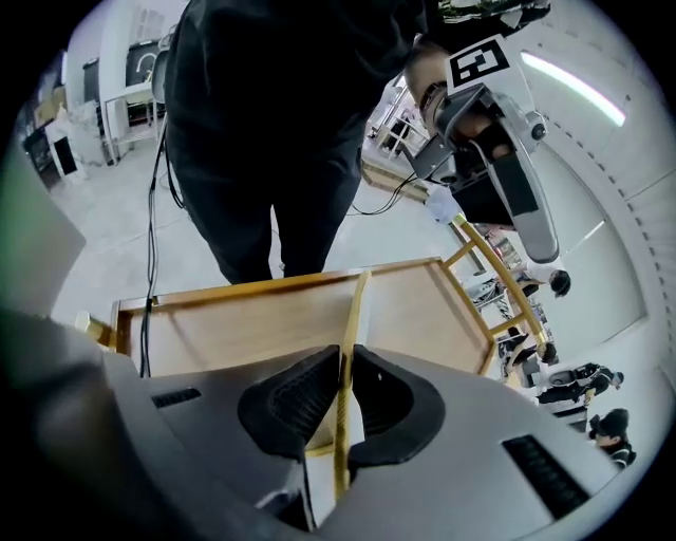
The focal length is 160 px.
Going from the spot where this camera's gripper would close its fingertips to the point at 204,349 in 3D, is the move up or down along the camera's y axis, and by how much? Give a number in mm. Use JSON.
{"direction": "down", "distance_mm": 35}

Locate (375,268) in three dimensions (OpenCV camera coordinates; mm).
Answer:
(56, -2, 301)

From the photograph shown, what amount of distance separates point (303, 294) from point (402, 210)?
2.530 meters

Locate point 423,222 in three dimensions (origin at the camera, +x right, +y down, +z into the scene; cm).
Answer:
(126.3, -78.1, 242.5)

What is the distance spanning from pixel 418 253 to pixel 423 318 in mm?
1782

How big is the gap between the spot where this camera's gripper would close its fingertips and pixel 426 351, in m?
0.218

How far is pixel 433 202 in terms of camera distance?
284.7 centimetres

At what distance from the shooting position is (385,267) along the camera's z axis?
31.9cm

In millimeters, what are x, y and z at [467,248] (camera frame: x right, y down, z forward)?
(341, -59, 386)

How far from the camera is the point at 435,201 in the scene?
2.811 m

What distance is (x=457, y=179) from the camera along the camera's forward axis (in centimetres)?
13.9

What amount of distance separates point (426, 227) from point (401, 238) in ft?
2.649

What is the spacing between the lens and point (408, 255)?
176.3cm

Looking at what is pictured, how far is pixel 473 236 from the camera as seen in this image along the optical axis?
1.202 ft

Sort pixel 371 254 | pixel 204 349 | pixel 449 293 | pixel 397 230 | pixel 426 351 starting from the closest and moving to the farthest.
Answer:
pixel 204 349 < pixel 426 351 < pixel 449 293 < pixel 371 254 < pixel 397 230

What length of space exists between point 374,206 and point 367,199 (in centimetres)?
16.1

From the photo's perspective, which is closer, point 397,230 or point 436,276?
point 436,276

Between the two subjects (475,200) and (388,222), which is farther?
(388,222)

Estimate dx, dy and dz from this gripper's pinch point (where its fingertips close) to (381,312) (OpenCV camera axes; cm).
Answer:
(6.6, 1.6, 14.8)

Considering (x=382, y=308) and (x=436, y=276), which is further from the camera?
(x=436, y=276)

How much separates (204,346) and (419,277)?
40.6 centimetres

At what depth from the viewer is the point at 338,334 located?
0.203m

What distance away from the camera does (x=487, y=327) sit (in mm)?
336

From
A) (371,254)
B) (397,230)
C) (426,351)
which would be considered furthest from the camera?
(397,230)

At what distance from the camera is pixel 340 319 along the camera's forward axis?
0.709 ft

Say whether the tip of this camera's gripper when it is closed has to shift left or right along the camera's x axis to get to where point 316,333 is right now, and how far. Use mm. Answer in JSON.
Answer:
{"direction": "left", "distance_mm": 31}

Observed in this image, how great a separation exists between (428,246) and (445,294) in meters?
1.941
